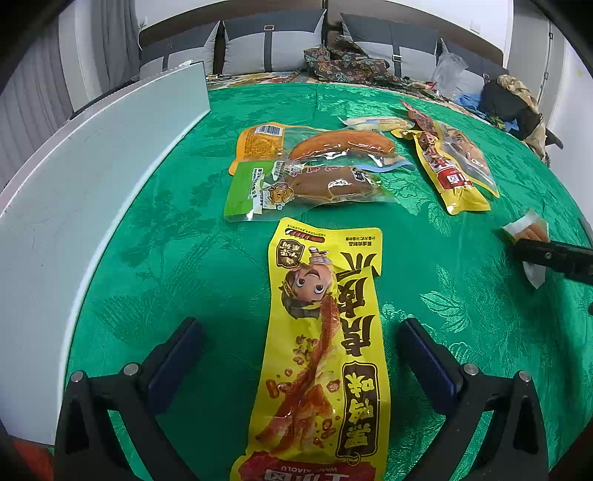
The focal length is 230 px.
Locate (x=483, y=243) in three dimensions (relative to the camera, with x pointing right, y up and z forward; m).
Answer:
(0.152, 0.010, 0.145)

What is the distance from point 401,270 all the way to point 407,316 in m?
0.031

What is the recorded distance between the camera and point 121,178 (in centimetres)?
15.4

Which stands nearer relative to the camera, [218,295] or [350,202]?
[218,295]

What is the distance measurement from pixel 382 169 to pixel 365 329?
0.498 ft

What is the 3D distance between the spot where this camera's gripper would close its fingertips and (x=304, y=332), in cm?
2.1

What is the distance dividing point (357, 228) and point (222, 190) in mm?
113

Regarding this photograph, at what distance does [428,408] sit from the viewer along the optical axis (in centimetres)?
8.3

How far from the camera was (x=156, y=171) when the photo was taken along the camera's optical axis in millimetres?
206

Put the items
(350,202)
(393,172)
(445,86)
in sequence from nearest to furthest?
(350,202) → (393,172) → (445,86)

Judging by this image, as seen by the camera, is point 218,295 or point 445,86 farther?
point 445,86

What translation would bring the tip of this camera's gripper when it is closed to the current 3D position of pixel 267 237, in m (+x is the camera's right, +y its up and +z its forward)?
(-0.021, 0.046, 0.018)

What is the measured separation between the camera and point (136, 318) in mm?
112

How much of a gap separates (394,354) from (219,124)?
1.099 ft

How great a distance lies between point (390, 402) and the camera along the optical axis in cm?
8.8

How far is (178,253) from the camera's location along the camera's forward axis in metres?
0.141

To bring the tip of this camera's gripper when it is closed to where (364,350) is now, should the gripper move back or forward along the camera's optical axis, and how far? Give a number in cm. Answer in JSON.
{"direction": "back", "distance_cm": 2.7}

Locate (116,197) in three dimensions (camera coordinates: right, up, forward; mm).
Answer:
(-164, 52, 152)

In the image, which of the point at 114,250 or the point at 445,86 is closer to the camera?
the point at 114,250

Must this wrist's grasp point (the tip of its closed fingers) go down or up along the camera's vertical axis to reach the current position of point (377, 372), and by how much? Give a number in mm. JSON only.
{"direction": "down", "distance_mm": 22}

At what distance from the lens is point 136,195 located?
182mm

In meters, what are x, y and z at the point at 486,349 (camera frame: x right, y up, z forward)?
(0.115, -0.059, 0.097)

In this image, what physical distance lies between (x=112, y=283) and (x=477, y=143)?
1.749 feet

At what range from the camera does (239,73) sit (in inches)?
35.81

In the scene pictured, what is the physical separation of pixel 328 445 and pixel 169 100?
34.8 centimetres

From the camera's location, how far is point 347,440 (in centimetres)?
7.6

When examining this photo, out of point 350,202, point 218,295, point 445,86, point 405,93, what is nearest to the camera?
point 218,295
